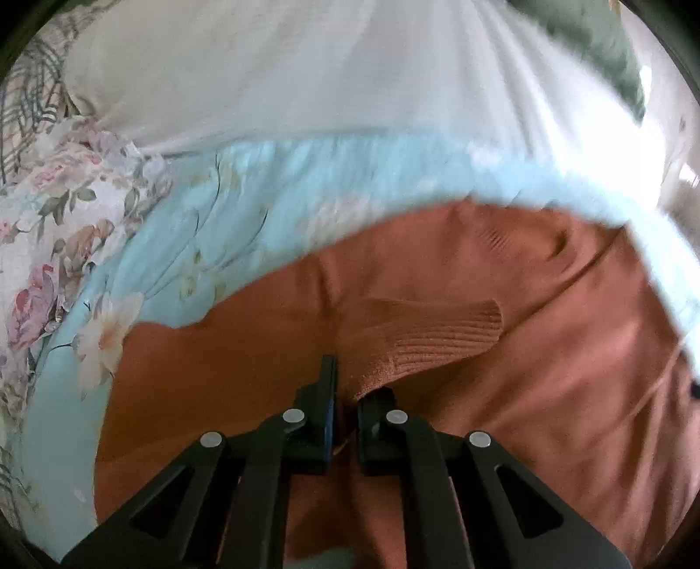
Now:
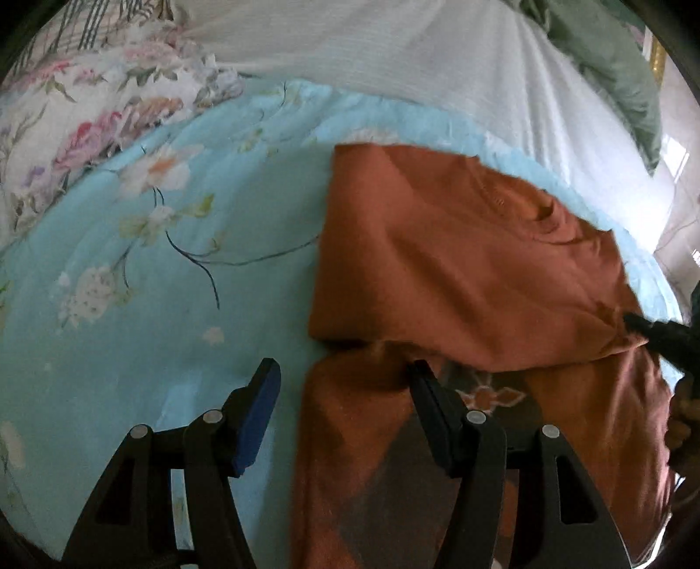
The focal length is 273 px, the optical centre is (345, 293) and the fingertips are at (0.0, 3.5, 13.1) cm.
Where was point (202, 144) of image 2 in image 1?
[140, 292]
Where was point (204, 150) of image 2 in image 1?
[144, 303]
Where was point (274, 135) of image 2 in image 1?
[215, 259]
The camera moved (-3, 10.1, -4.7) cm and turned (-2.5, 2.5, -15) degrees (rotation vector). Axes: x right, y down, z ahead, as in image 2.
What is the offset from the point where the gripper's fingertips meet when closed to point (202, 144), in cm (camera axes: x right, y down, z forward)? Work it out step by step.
Same point in image 1: (140, 292)
Lens distortion: too large to triangulate
Estimated depth ≈ 22.6 cm
Right of the camera ≈ -15.0 cm
Down from the camera ≈ -15.7 cm
From the fingertips = (right, down, depth) - fingertips = (-15.0, -15.7, 22.6) - (0.0, 3.5, 13.1) = (-15.0, -19.2, 9.5) cm
If I closed now, would that point be between the fingertips? no
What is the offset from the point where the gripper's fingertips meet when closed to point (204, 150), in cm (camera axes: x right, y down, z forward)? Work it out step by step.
Same point in image 1: (144, 303)
Lens distortion: too large to triangulate
Estimated depth ≈ 21.9 cm
Right of the camera ≈ -14.1 cm
Down from the camera ≈ -14.3 cm
From the fingertips = (right, down, depth) - fingertips = (-14.1, -14.3, 21.9) - (0.0, 3.5, 13.1) = (-14.1, -17.8, 8.8) cm
If I closed now, would that point be between the fingertips? no
